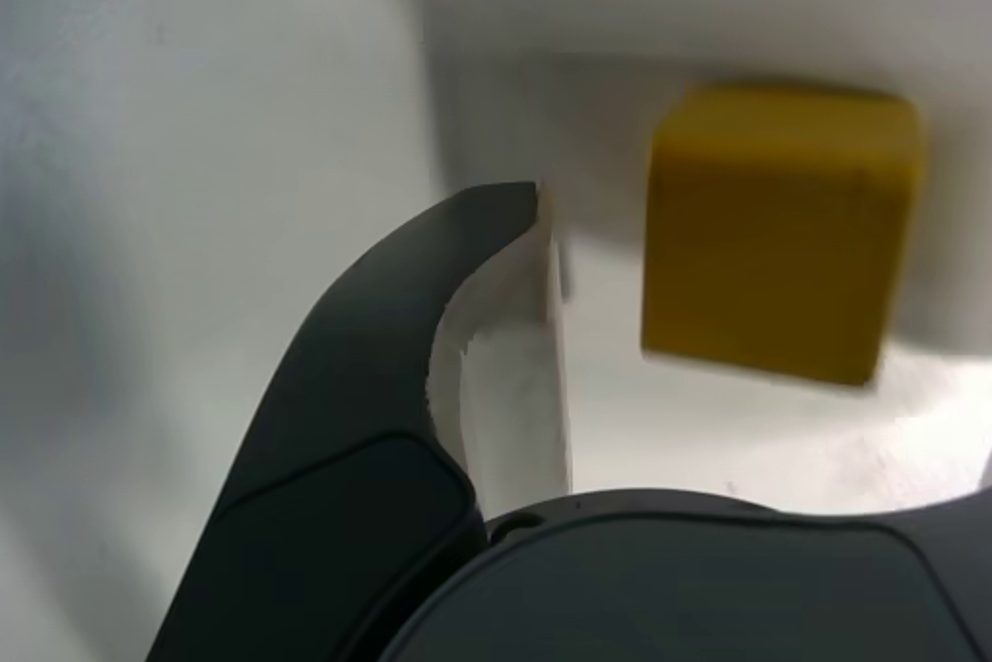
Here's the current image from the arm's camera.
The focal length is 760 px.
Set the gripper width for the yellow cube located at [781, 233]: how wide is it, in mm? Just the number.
40
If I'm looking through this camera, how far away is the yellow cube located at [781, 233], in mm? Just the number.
118
